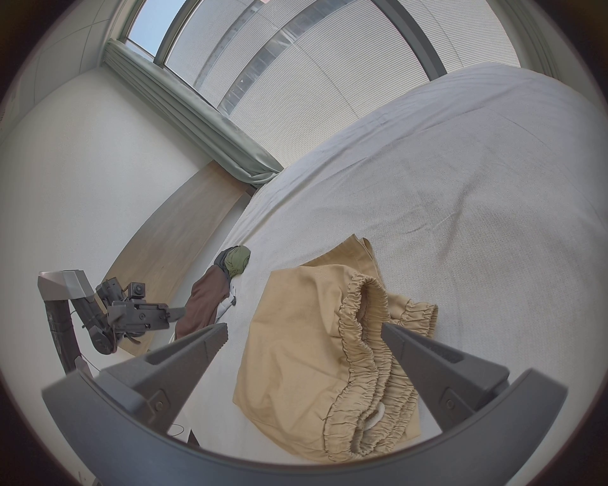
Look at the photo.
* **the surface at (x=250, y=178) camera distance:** 124.8 centimeters
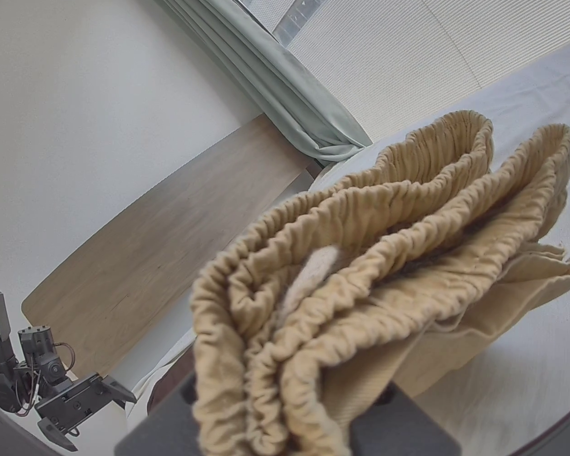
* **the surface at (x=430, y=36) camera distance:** 66.1 centimeters
